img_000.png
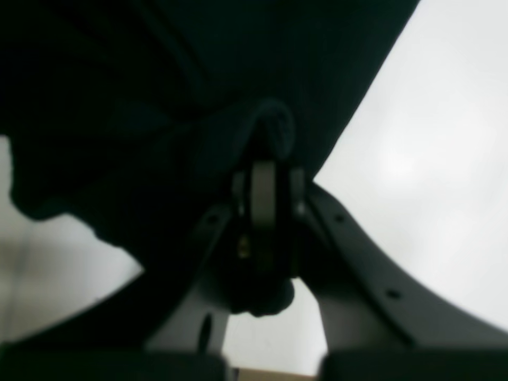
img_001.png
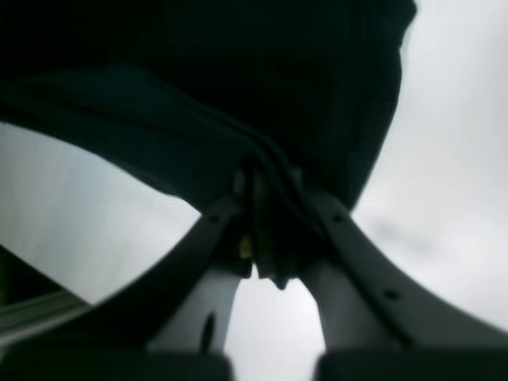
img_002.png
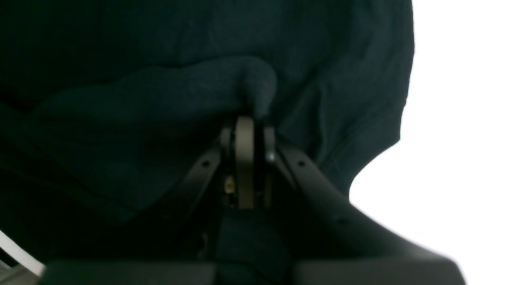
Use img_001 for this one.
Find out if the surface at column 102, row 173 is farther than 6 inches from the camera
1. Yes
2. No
1. Yes
